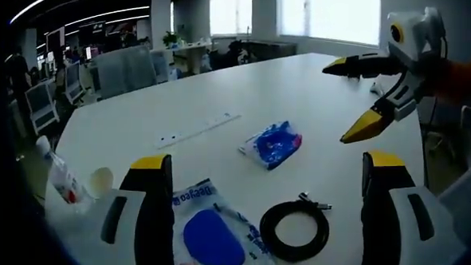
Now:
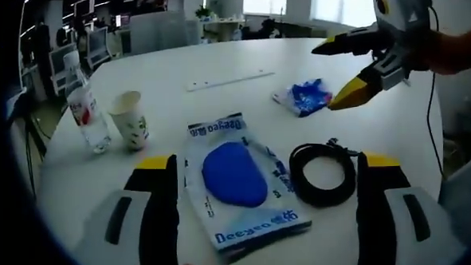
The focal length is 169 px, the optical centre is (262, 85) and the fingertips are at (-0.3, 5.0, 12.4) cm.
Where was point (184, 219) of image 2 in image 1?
out of view
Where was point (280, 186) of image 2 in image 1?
[254, 248]
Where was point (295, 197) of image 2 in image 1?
[270, 257]
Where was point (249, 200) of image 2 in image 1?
[229, 264]
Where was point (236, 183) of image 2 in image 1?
[215, 251]
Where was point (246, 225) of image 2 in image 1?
out of view
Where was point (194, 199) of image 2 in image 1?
out of view
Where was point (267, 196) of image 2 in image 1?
[244, 259]
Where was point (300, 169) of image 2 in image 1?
[272, 230]
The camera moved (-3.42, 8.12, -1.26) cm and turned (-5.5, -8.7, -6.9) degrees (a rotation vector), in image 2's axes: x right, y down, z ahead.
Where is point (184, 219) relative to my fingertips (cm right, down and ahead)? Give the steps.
Same point in image 1: out of view, so can't triangulate
Estimated depth ≈ 13.1 cm
Right of the camera ≈ -8.8 cm
Down from the camera ≈ 15.2 cm
Offset = (right, down, depth) - fingertips = (-8.8, 15.2, 13.1) - (-0.3, 5.0, 12.4) = (-8.5, 10.2, 0.7) cm
Between the fingers? no
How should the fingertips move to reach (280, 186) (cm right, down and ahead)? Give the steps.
Same point in image 1: (254, 248)
Lens distortion: too large to triangulate
Estimated depth ≈ 18.3 cm
Right of the camera ≈ 2.2 cm
Down from the camera ≈ 12.6 cm
Offset = (right, down, depth) - fingertips = (2.2, 12.6, 18.3) - (-0.3, 5.0, 12.4) = (2.5, 7.6, 5.9) cm
Between the fingers? no
